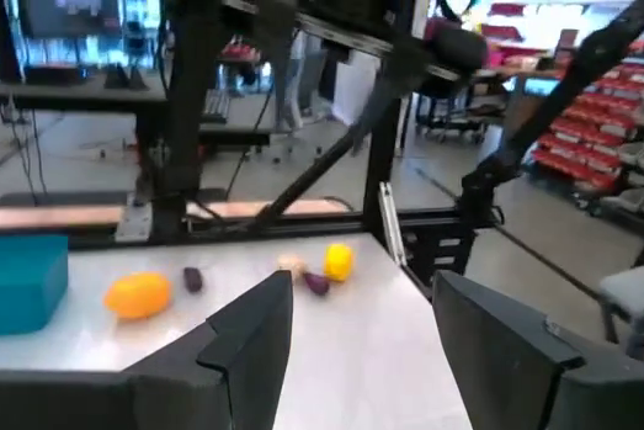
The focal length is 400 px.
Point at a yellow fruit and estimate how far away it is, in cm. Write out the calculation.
Position in the image: (139, 293)
Edge pixels: (137, 274), (137, 318)
Size in the image = 318 - 274 = 44 px
Real size: about 5.4 cm
Distance = focal length * real size / size in the image = 400 * 5.4 / 44 = 49.1 cm
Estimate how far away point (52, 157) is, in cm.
332.0
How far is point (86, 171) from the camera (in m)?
3.074
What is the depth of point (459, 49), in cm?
27.6
